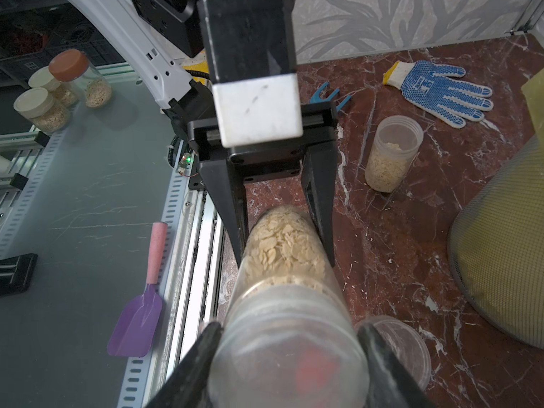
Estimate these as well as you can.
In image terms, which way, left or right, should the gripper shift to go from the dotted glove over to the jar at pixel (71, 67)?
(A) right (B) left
B
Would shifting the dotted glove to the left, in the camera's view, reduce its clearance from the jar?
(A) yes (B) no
A
